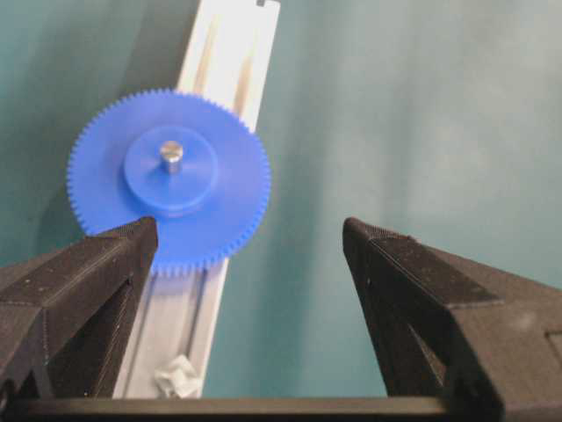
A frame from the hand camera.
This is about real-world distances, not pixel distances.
As the crow flies, the spot at x=528, y=53 to the spot at x=342, y=191 is 264 millimeters.
The straight-line distance between the spot at x=539, y=330 and the spot at x=110, y=363 is 90 millimeters.
Between the spot at x=319, y=236 and the spot at x=330, y=364, the distance is 91 millimeters.
Relative to the camera, the spot at x=392, y=42 sits at a depth of 512 millimeters.
